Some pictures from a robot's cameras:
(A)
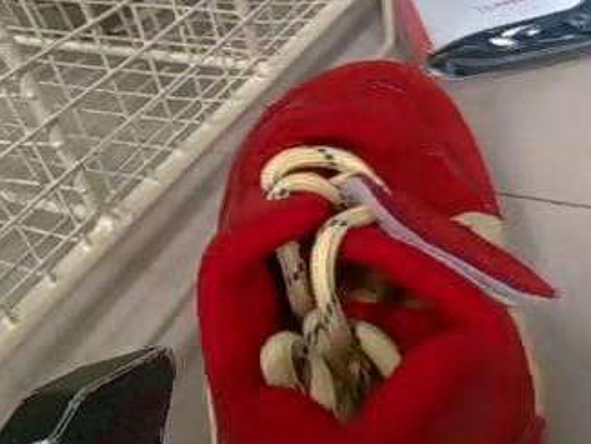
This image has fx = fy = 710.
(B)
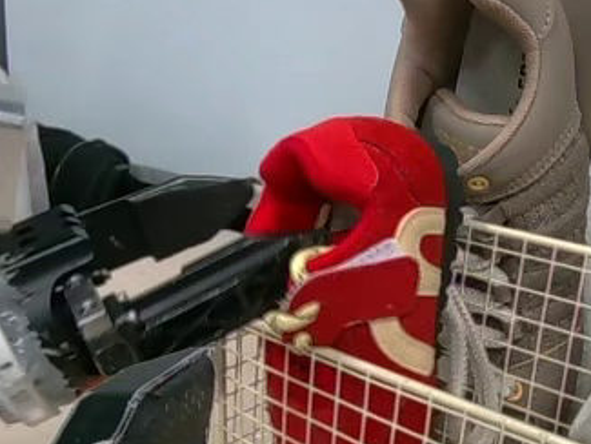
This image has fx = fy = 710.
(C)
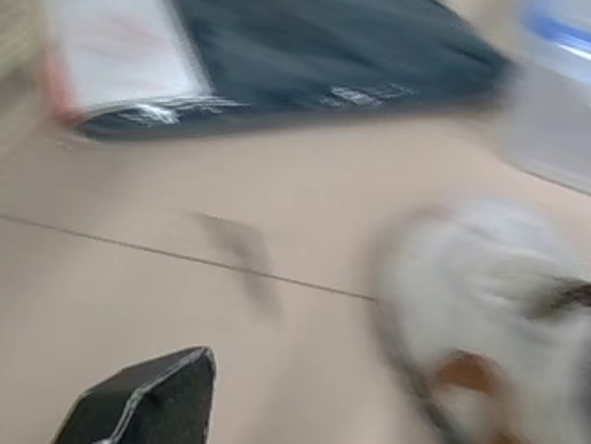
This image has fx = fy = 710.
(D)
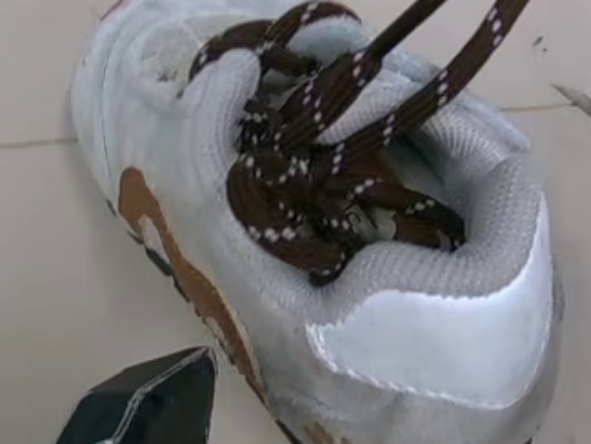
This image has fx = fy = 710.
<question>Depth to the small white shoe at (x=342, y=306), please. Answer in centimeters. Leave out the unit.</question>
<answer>10.0</answer>
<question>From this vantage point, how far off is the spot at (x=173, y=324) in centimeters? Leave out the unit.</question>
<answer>16.6</answer>
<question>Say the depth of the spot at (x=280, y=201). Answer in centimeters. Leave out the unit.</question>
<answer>11.3</answer>
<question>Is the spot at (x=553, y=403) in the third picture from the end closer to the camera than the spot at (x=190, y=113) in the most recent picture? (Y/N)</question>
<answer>N</answer>
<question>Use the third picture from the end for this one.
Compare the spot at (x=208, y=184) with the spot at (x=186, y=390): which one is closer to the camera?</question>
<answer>spot at (x=186, y=390)</answer>
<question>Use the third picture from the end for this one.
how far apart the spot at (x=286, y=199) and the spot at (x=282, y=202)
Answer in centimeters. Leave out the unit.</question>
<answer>0.2</answer>
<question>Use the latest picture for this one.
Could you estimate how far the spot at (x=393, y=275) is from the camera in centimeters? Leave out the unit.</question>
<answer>9.7</answer>
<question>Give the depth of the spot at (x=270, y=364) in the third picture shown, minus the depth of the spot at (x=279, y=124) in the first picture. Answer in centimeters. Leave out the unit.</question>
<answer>7.8</answer>
